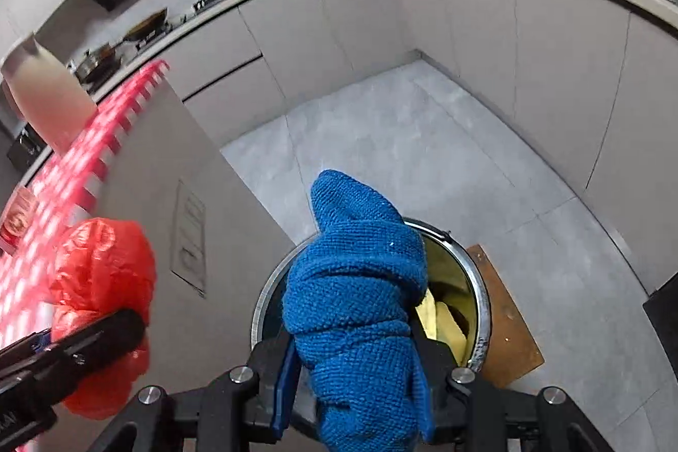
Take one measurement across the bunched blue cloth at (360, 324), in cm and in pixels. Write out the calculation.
True size: about 4.0 cm
Opposite edges: (284, 328), (410, 323)
Size in pixels = sqrt((410 - 284)^2 + (328 - 323)^2) = 126 px
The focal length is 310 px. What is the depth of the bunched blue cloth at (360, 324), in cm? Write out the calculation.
Distance = focal length * true size / size in pixels = 310 * 4.0 / 126 = 9.8 cm
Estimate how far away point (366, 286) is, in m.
0.10
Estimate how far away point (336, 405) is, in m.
0.08
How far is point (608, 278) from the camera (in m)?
0.78
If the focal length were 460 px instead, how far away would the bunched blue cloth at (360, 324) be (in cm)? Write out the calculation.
Distance = focal length * true size / size in pixels = 460 * 4.0 / 126 = 14.6 cm
